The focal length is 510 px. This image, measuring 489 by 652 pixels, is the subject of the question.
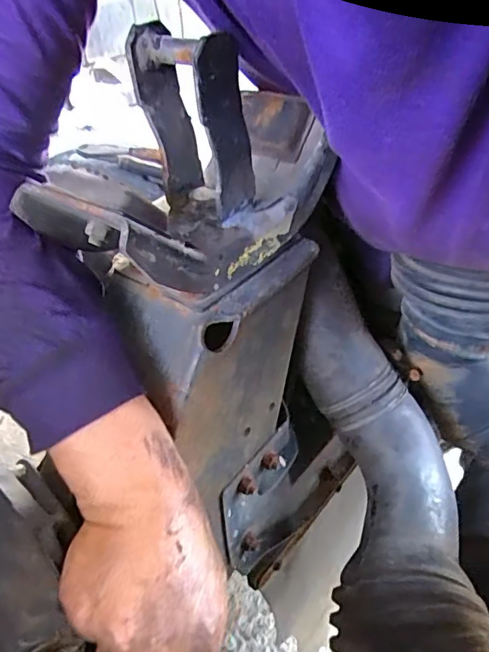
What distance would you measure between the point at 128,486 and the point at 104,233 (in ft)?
0.47

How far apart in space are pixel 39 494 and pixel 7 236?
18.4 cm

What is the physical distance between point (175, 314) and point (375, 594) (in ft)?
0.81

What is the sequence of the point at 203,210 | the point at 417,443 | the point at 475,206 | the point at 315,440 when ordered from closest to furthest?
the point at 475,206, the point at 203,210, the point at 417,443, the point at 315,440

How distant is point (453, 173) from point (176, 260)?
154 mm

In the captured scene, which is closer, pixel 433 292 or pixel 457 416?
pixel 433 292

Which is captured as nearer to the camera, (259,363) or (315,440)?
(259,363)

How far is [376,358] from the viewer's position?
0.45m

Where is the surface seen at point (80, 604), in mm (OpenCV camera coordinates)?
(-87, 148, 273)

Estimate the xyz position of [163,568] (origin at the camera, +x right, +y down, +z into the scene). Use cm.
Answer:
(-4.3, 13.0, 27.6)

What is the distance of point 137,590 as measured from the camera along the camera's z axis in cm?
26.8

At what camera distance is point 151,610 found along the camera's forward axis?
266 millimetres

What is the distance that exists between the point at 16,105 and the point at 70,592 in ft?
0.87

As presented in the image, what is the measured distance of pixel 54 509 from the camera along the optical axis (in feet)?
1.17

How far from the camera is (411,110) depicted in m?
0.24

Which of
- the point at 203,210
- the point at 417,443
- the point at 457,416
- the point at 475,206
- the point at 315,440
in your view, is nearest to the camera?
the point at 475,206

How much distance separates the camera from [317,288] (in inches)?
16.66

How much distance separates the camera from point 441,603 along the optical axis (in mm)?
360

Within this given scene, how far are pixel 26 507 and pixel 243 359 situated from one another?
173 mm

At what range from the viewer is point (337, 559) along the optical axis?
2.245 feet

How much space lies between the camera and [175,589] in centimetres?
27.4

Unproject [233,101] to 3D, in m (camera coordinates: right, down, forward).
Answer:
(-0.006, -0.131, 0.301)

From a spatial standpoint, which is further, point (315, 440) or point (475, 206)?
point (315, 440)
